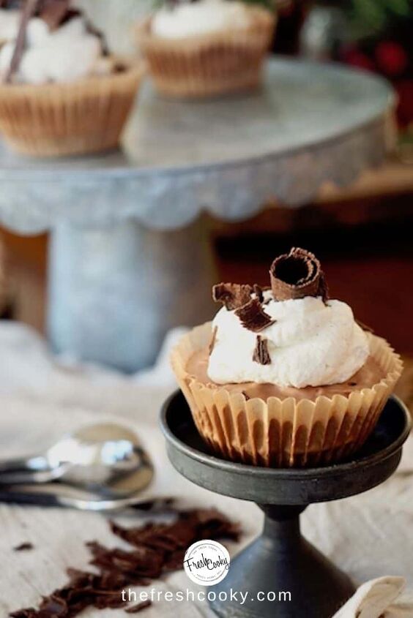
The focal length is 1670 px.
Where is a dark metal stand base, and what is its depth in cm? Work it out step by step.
Pixel: (283, 575)
Edge pixels: (214, 586), (344, 573)
Size in the image = √((344 - 214)² + (586 - 573)²) = 131 px
Real size ≈ 4.3 cm
Depth = focal length × real size / size in the image = 1670 × 4.3 / 131 = 54.8 cm
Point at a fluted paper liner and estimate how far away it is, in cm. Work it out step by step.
Pixel: (285, 417)
Edge pixels: (191, 410), (378, 417)
Size in the image = √((378 - 191)² + (417 - 410)²) = 187 px
Real size ≈ 5.8 cm
Depth = focal length × real size / size in the image = 1670 × 5.8 / 187 = 51.8 cm
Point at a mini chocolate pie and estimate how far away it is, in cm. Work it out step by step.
Pixel: (285, 371)
Edge pixels: (173, 351), (393, 388)
Size in the image = √((393 - 173)² + (388 - 351)²) = 223 px
Real size ≈ 6.9 cm
Depth = focal length × real size / size in the image = 1670 × 6.9 / 223 = 51.7 cm
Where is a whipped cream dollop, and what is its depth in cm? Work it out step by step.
Pixel: (290, 345)
Edge pixels: (212, 351), (367, 339)
Size in the image = √((367 - 212)² + (351 - 339)²) = 155 px
Real size ≈ 4.8 cm
Depth = focal length × real size / size in the image = 1670 × 4.8 / 155 = 51.7 cm
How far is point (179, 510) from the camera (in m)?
0.64
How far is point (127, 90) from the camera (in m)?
0.80
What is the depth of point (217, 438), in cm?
53.0
